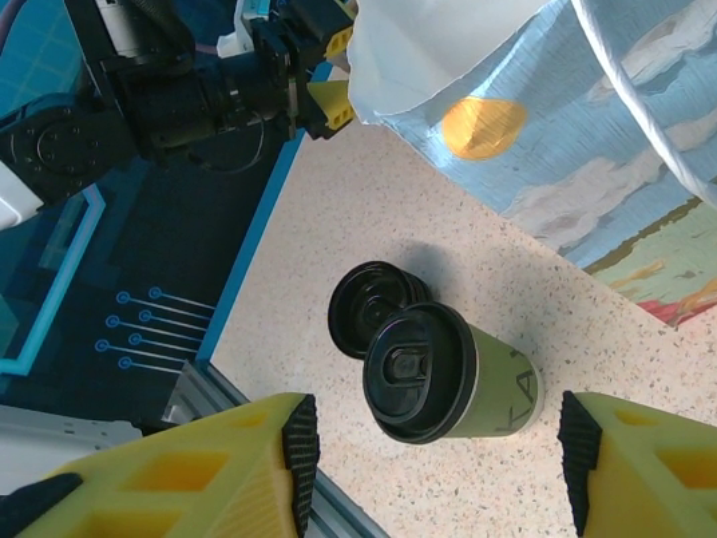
Would shifting the gripper slightly rightward, as seen by the camera, bring it nearer to the black plastic lid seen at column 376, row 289? Answer: no
Seen from the wrist camera, should the robot steer its gripper right or left to retreat from the black plastic lid? Answer: right
When handing tools across in bottom-to-top image order, which of the green paper cup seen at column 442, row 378 or the black plastic lid passes over last? Answer: the black plastic lid
Is the claim 'the black plastic lid is nearer the camera than the green paper cup' true? Answer: no
